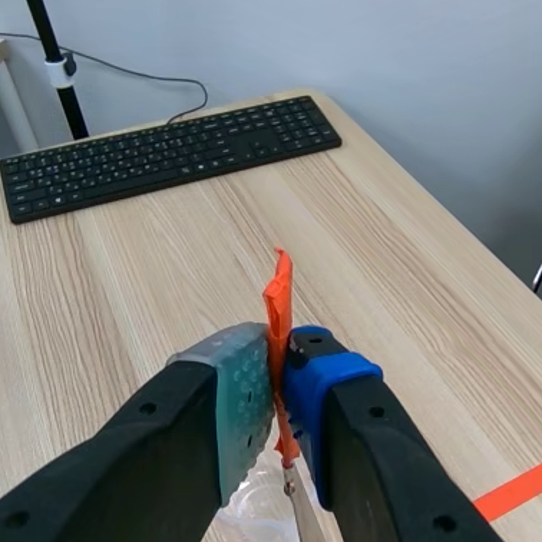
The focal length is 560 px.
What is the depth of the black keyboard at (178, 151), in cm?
71.9
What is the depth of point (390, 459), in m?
0.078
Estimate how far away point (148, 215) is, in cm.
66.8
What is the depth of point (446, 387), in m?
0.521
